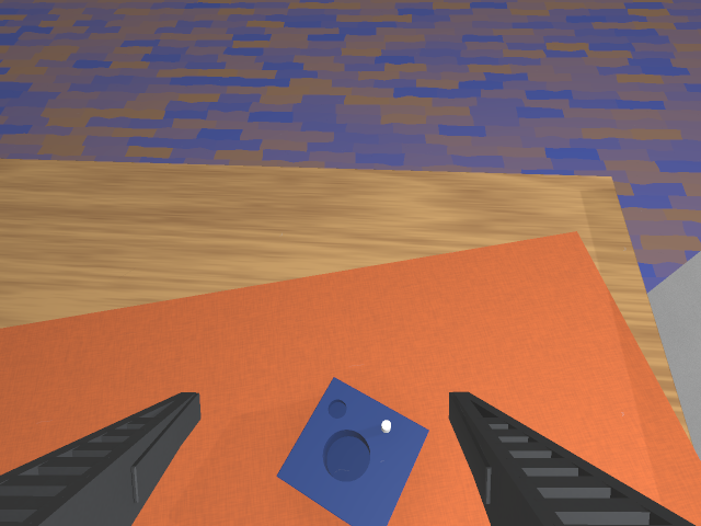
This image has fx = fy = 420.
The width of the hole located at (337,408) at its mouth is 15mm.
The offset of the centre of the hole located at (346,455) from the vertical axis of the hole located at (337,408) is 35mm.
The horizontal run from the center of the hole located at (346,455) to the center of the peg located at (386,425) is 36mm.
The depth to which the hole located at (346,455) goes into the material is 34mm.
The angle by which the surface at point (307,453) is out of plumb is 90°.
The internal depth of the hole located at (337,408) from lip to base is 9mm.
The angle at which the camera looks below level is 60°.
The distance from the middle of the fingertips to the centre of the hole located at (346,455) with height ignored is 14mm.
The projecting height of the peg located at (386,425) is 14mm.
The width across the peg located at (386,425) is 7mm.
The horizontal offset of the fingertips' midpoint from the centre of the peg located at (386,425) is 41mm.
